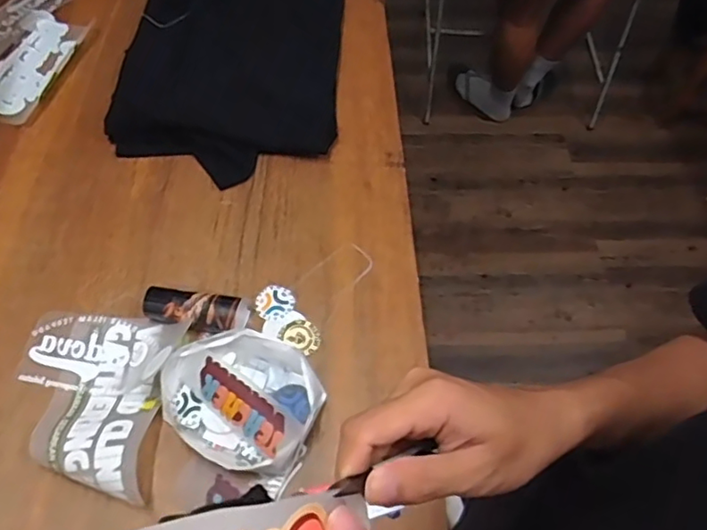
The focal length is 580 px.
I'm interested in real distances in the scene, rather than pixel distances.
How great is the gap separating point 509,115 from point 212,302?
162.3 centimetres

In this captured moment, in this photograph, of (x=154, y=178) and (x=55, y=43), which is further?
(x=55, y=43)

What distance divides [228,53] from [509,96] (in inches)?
52.49

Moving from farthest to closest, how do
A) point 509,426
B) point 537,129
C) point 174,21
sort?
point 537,129 → point 174,21 → point 509,426

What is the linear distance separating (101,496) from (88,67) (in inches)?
29.82

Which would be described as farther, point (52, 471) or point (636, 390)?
point (52, 471)

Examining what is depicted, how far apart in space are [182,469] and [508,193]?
1.518 meters

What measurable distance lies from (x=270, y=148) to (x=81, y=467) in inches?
21.49

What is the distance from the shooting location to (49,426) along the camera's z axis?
72.3 centimetres

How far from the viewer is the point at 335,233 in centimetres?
90.9

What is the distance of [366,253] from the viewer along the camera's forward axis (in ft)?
2.911

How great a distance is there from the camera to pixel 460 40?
2.149m

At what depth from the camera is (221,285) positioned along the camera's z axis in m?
0.857

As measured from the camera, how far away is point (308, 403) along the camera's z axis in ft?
2.445

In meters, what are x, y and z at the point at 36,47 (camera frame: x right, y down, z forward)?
(-0.597, -0.410, 1.086)

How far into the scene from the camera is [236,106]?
3.100 ft

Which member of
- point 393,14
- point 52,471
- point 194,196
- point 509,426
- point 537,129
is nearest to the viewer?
point 509,426

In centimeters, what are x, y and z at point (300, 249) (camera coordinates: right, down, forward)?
(-8.1, -2.4, 89.3)

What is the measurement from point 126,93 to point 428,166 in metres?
1.212

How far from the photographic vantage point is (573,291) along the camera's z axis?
5.796 feet

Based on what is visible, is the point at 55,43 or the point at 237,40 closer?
the point at 237,40

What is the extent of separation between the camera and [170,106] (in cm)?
93.5

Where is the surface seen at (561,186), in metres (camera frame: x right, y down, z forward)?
(0.724, -0.273, 2.015)
